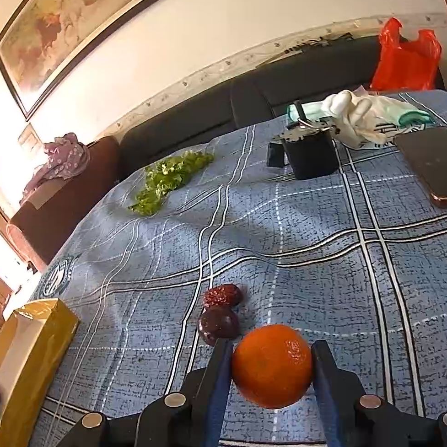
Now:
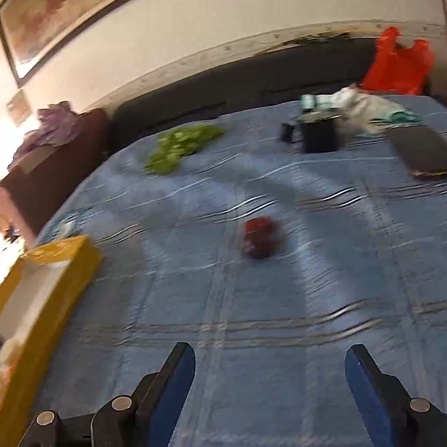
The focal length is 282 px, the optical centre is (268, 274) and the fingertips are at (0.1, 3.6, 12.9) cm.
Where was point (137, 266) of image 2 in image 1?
[103, 337]
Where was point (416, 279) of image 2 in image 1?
[429, 386]
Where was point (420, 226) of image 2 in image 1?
[442, 289]
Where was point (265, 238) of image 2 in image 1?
[230, 314]
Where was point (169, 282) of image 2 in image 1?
[129, 363]
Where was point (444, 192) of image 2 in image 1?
out of view
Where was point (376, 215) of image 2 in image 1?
[379, 274]
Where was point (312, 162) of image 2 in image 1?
[301, 193]
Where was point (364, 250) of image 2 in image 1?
[357, 335]
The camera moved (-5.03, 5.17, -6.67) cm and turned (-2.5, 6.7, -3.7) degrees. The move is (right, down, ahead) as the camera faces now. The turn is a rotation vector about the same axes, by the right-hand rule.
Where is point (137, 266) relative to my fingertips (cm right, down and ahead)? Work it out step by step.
Same point in image 1: (103, 337)
Lens distortion: too large to triangulate
Depth by eye ≈ 29.6 cm
Right of the camera ≈ -15.0 cm
Down from the camera ≈ -0.9 cm
Offset = (right, down, depth) - fingertips = (-15.0, -0.9, 29.6) - (0.1, 3.6, 12.9) = (-15.1, -4.5, 16.7) cm
Would closing now pinch that exact spot? no
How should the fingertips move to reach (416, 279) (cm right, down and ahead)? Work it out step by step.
Same point in image 1: (429, 386)
Lens distortion: too large to triangulate
Depth by eye ≈ 19.2 cm
Right of the camera ≈ 11.2 cm
Down from the camera ≈ 0.4 cm
Offset = (right, down, depth) - fingertips = (11.2, 0.4, 19.2) - (0.1, 3.6, 12.9) = (11.1, -3.2, 6.3) cm
Would closing now pinch that exact spot? no
